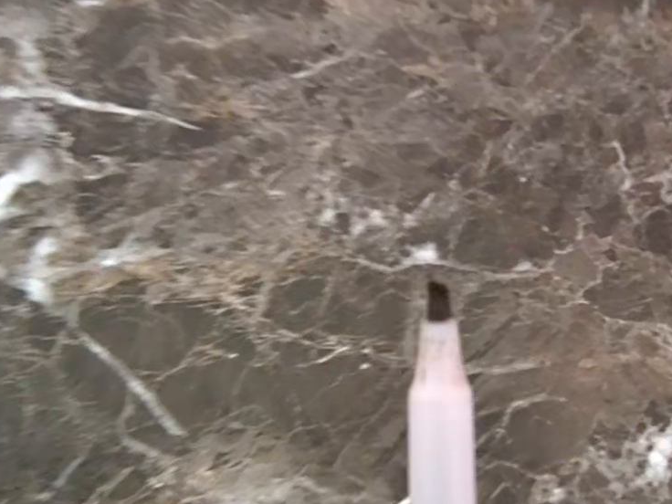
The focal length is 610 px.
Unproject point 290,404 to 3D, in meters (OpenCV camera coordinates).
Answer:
(-0.012, 0.044, 0.190)

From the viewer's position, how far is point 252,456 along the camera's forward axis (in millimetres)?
189

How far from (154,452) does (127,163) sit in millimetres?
84

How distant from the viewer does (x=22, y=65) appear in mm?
215

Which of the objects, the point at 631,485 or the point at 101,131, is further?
the point at 101,131

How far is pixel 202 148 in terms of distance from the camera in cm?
20.6

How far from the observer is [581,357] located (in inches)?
7.22

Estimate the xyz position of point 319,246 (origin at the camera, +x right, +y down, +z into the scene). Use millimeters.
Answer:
(-4, -1, 197)

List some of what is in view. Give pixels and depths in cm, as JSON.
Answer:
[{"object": "uncapped pen", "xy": [443, 488], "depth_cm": 7.3}]

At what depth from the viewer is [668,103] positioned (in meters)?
0.192

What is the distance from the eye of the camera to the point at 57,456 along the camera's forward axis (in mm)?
196

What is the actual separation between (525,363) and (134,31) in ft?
0.520

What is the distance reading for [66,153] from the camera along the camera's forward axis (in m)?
0.210

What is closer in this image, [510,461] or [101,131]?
[510,461]

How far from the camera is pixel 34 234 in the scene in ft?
0.679

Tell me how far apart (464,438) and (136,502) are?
14.6 centimetres

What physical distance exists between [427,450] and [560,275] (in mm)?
130
